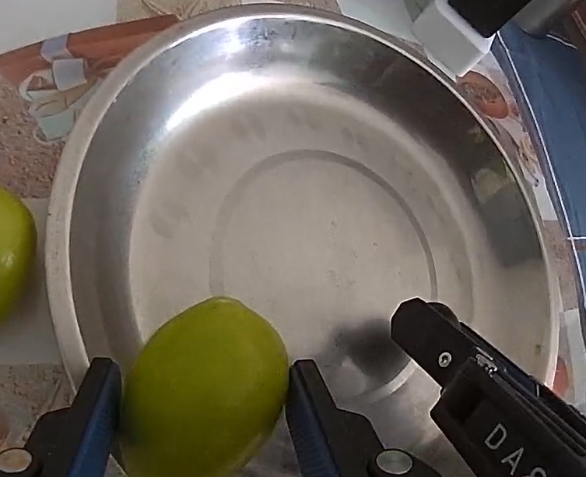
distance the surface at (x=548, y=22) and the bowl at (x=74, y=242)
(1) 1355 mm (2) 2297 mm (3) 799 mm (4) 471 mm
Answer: 4
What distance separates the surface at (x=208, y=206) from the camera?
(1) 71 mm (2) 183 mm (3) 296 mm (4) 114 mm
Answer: 2
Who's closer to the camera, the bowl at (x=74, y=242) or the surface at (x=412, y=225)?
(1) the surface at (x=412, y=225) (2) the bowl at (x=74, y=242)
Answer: 2
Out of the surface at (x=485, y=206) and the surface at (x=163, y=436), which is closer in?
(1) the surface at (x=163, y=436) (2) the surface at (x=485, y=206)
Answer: 1
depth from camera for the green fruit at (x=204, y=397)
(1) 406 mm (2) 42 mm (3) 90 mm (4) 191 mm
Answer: 3
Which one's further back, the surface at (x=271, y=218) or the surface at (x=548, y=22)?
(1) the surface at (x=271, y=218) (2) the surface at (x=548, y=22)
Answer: 2
